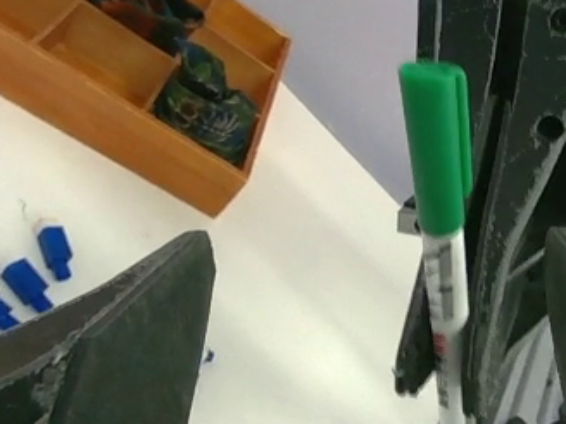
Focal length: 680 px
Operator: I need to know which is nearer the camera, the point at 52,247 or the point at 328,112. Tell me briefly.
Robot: The point at 52,247.
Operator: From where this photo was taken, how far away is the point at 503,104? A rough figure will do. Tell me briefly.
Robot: Looks like 192 mm.
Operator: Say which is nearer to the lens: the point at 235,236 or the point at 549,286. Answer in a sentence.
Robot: I'd say the point at 549,286.
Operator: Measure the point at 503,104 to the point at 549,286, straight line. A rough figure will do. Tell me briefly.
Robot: Around 75 mm.
